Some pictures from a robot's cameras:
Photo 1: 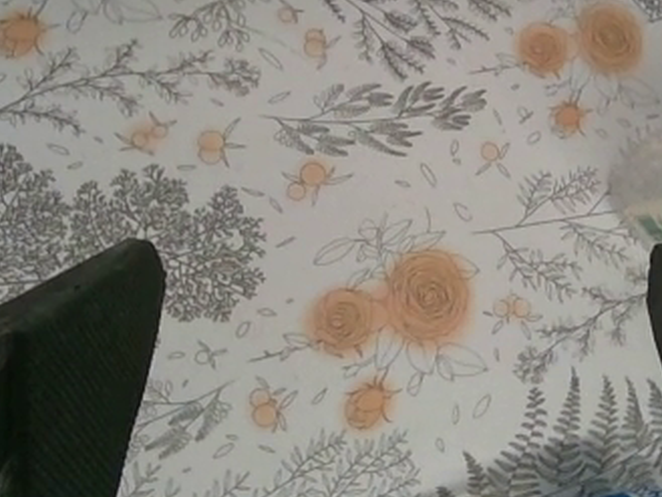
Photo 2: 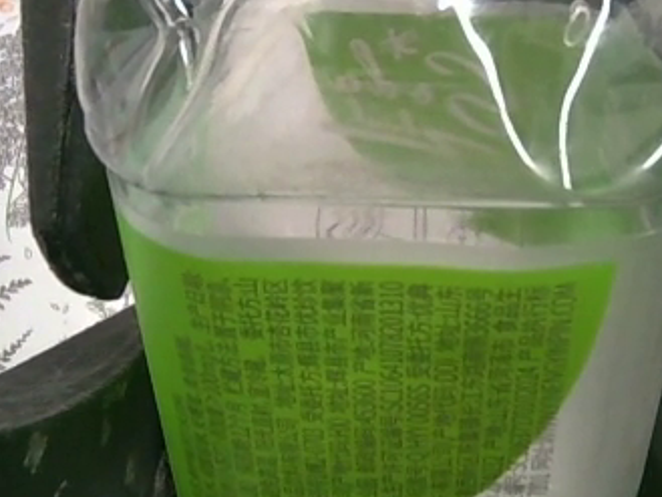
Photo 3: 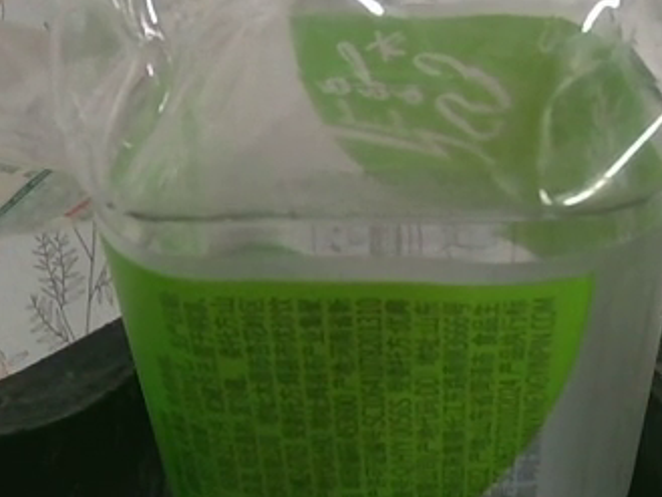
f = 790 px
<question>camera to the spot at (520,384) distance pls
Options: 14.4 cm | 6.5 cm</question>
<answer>6.5 cm</answer>
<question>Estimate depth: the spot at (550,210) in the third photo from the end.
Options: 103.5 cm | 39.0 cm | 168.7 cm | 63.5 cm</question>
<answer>39.0 cm</answer>
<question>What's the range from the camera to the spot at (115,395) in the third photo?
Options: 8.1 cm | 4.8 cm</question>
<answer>8.1 cm</answer>
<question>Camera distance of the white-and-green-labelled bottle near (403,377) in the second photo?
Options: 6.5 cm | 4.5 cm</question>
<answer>6.5 cm</answer>
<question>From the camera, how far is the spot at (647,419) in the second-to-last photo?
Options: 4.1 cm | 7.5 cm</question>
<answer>7.5 cm</answer>
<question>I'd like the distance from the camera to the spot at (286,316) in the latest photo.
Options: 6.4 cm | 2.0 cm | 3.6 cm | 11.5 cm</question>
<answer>6.4 cm</answer>
